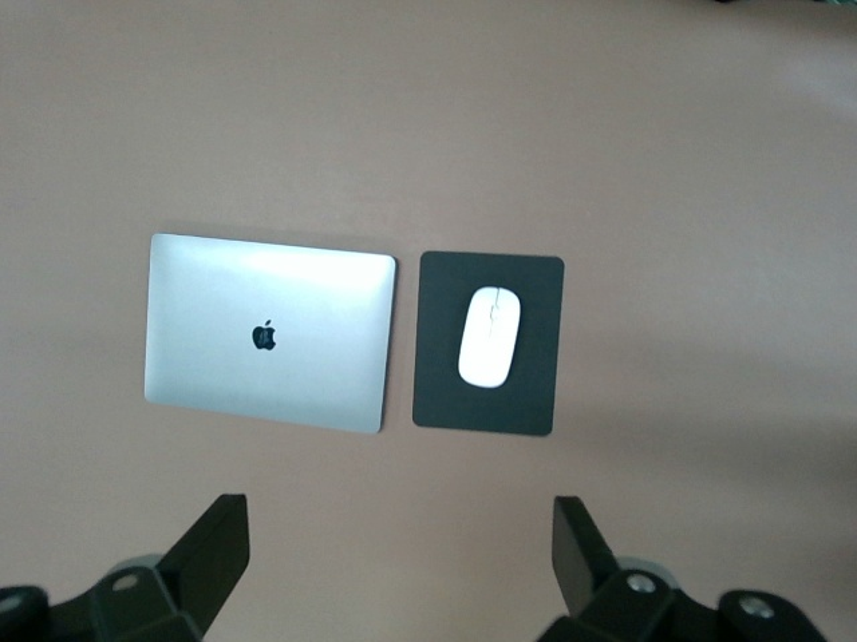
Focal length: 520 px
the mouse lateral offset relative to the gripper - right: 7.3 centimeters
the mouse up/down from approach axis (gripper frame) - up: 1.3 centimeters
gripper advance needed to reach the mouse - 42.3 centimeters
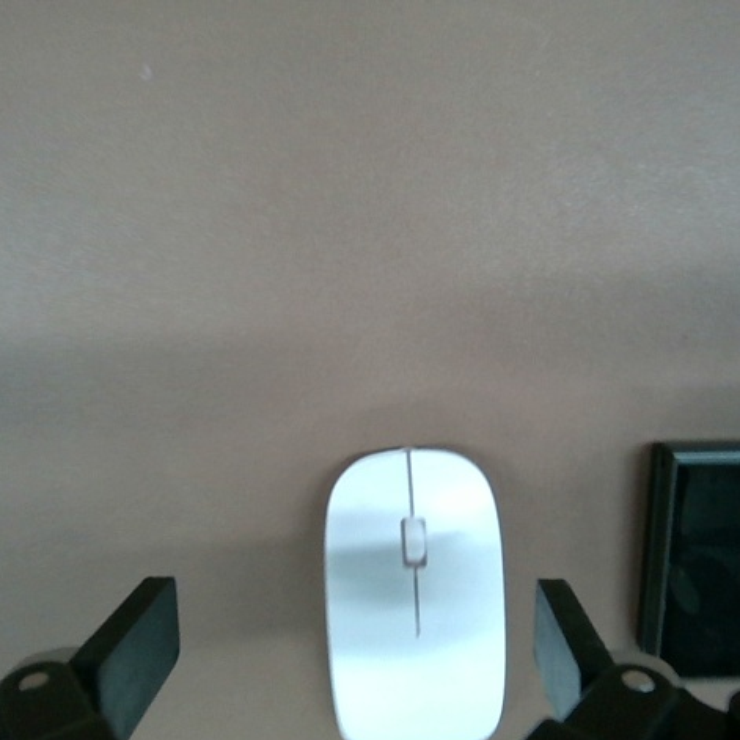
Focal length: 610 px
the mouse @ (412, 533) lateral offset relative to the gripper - right: 1.6 centimeters
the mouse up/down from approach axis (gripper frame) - up: 1.5 centimeters
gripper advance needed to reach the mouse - 2.3 centimeters
